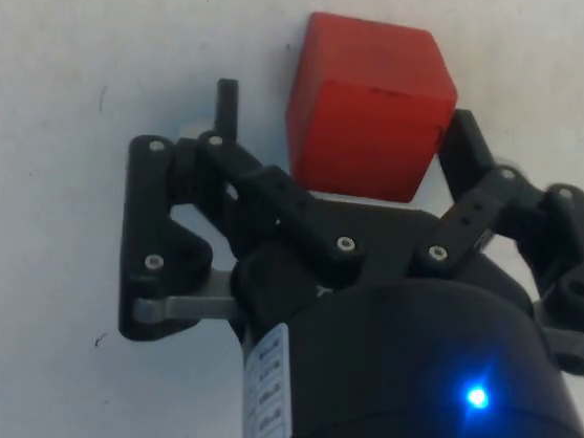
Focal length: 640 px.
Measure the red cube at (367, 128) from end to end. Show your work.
True size ≈ 6.6 cm
Endpoints: (356, 195), (386, 24)
Size in the image = √((386 − 356)² + (195 − 24)²) = 174 px
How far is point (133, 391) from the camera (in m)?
0.421
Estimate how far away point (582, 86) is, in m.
0.271
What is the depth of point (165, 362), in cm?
40.0
